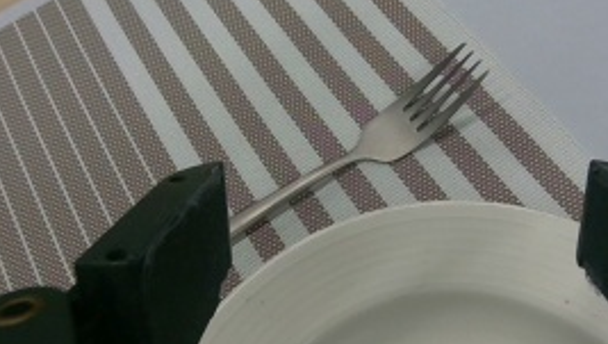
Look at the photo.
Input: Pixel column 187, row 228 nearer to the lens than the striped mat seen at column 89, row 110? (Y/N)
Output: Y
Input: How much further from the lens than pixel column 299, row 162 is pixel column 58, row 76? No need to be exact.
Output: About 50 mm
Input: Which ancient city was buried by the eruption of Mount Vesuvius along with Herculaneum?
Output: Pompeii
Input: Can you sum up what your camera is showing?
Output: My camera shows a metal fork on a striped placemat beside a white plate, with my dark gripper fingers at the edges of the view.
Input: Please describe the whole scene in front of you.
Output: A striped brown and whitish placemat lies on a pale surface, with a silver fork resting diagonally across it. Part of a round white dish fills the bottom of the view. My dark gripper fingers are visible on the left and right, with the left one hiding the end of the fork's handle.
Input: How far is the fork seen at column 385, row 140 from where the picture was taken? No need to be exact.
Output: About 221 mm
